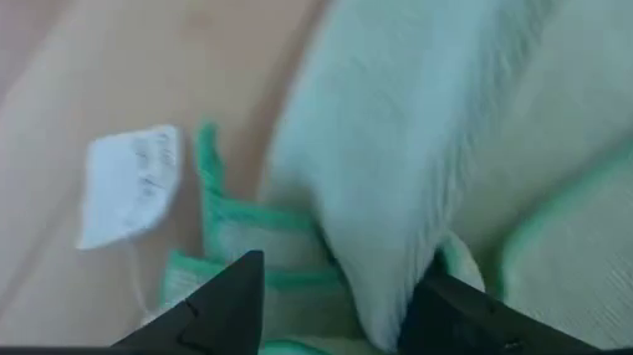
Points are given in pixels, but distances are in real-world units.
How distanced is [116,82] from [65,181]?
1.71 inches

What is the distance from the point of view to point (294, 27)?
16.6cm

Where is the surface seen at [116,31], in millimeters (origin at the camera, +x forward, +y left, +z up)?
(158, 81, 59)

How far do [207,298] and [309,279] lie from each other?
0.059 meters

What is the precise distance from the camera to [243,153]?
0.509 ft

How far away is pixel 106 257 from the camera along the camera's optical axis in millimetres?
144

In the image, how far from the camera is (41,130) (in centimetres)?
14.9

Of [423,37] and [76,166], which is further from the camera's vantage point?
[76,166]

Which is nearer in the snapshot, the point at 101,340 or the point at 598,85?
the point at 101,340

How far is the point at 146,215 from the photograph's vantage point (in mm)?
148

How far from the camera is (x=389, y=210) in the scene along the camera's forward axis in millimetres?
107

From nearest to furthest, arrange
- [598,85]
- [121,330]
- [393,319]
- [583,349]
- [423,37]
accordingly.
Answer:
[583,349] → [393,319] → [423,37] → [121,330] → [598,85]

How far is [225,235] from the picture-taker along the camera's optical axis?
14.1 cm

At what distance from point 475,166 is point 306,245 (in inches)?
2.87

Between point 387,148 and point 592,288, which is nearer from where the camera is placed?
point 387,148

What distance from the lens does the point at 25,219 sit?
0.143m

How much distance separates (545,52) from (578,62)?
0.014m

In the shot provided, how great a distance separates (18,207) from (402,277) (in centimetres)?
14.3

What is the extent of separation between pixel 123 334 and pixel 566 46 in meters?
0.205

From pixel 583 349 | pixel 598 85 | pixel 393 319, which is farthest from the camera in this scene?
pixel 598 85

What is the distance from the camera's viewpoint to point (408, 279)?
0.089 m

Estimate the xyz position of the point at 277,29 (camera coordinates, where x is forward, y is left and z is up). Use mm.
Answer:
(165, 16, 60)

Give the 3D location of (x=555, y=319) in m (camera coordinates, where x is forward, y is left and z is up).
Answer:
(0.148, -0.086, -0.051)
